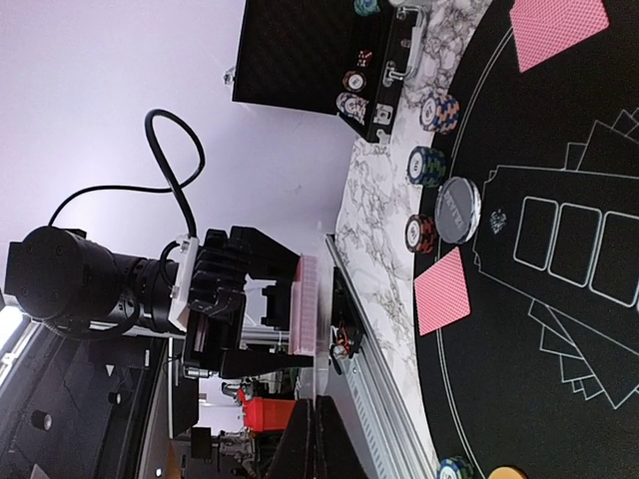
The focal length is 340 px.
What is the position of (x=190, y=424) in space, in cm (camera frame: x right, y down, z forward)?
(-40.8, 63.3, 99.7)

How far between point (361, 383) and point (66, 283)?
0.43 metres

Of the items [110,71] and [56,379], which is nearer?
[110,71]

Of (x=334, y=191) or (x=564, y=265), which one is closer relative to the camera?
(x=564, y=265)

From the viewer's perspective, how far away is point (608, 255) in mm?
140

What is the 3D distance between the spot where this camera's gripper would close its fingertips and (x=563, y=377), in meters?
0.17

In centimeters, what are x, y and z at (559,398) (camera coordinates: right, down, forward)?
(15.2, 9.9, 15.7)

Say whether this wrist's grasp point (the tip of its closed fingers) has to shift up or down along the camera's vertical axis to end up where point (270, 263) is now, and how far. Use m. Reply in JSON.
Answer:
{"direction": "up", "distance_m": 0.032}

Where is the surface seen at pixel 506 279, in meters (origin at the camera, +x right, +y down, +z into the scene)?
(0.144, 0.032, 0.225)

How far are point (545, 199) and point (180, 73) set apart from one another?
2.122 ft

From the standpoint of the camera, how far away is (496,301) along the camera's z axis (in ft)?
0.76

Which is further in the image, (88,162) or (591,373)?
(88,162)

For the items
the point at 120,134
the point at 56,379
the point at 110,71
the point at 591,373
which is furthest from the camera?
the point at 56,379

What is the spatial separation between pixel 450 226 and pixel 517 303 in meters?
0.10

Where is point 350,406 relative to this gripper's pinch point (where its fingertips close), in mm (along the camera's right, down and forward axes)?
(65, 229, 428)

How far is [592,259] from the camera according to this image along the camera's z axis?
0.15 meters

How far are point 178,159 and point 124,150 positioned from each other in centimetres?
12.6

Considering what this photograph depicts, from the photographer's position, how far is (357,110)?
0.52 metres

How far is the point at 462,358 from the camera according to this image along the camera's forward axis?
0.27 m

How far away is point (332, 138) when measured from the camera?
0.69m

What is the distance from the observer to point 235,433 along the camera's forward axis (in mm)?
2999

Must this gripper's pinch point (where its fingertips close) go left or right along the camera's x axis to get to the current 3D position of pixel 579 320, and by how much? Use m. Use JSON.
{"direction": "right", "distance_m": 0.156}

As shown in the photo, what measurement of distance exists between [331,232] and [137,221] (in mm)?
455

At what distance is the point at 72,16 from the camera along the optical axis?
1.606 feet

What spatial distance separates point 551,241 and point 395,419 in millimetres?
288

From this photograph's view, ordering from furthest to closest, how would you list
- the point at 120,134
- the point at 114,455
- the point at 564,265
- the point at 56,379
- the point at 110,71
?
the point at 114,455 > the point at 56,379 > the point at 120,134 > the point at 110,71 > the point at 564,265

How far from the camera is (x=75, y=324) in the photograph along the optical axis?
188mm
